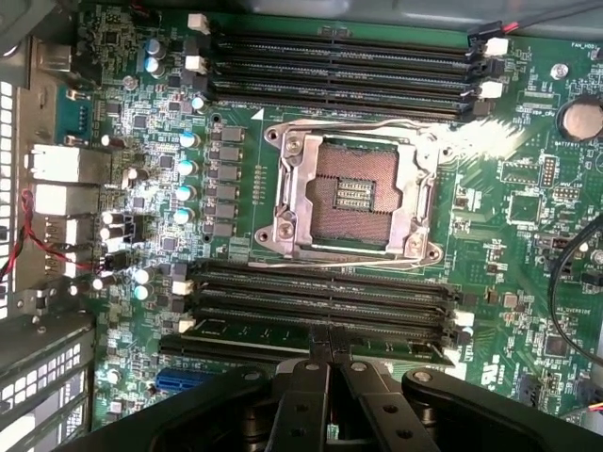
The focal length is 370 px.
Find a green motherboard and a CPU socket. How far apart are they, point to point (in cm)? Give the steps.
Green motherboard: at (518, 187), depth ≈ 19.6 cm
CPU socket: at (354, 190), depth ≈ 20.1 cm
Gap in the image plane ≈ 8.7 cm
Depth gap = 20.1 − 19.6 = 0.5 cm
Straight-line distance = √(gap in the image plane² + depth gap²) = √(8.7² + 0.5²) = 8.7 cm
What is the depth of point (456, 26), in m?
0.187
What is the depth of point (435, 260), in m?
0.201
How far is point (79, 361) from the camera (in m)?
0.207
